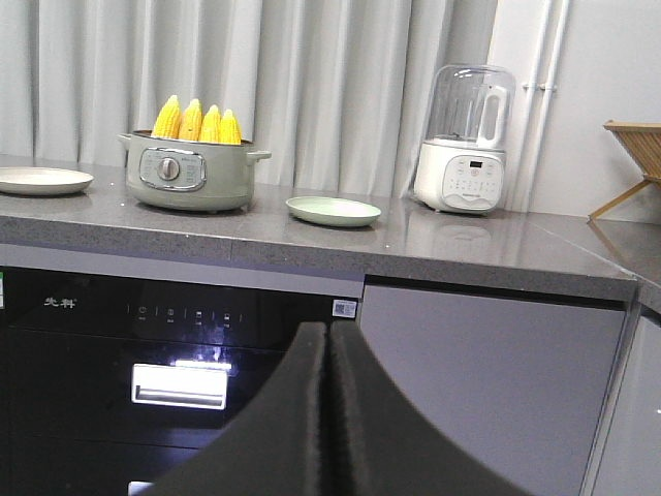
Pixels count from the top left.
Q1. How far is the white blender @ column 465, row 140 from me, looking through this camera? No need to be exact.
A1. Around 1.31 m.

Q2. How far is the point at column 214, row 82 from me, looking through this camera? No need to be exact.
A2. Around 1.40 m.

Q3. How far is the point at column 395, row 464 from me, looking through this camera? No need to be exact.
A3. Around 0.07 m.

